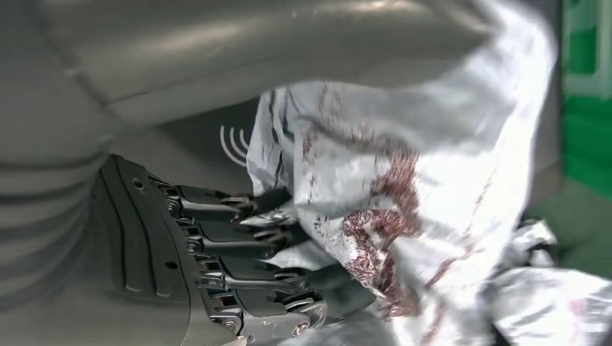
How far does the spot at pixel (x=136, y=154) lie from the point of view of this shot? I'd say 0.189 m.
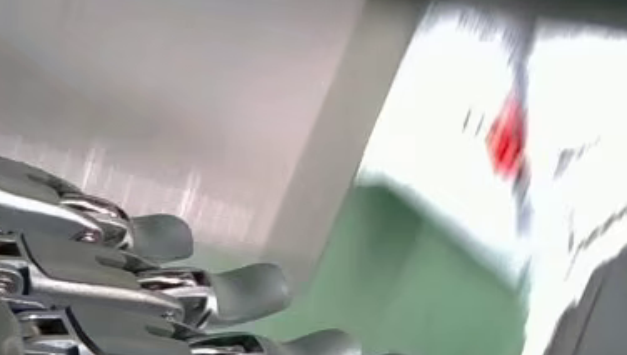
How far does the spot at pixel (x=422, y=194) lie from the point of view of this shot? I'd say 0.406 m.
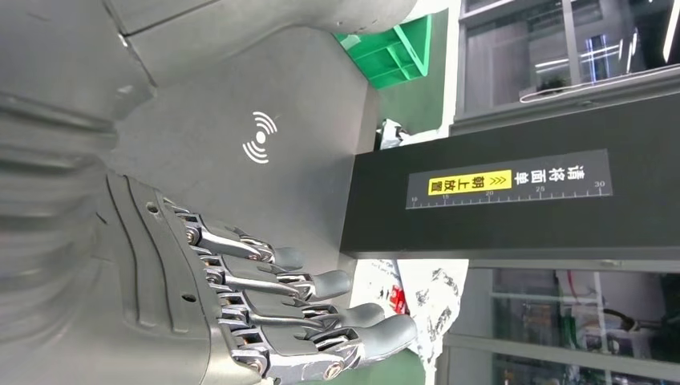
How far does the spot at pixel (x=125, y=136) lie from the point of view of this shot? I'd say 0.249 m.
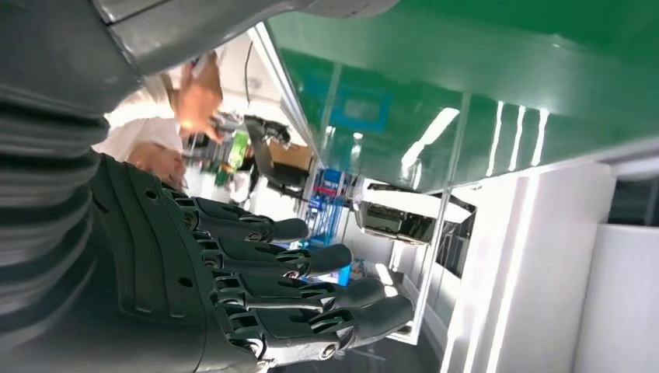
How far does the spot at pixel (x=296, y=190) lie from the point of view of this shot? I'd say 1.432 m.
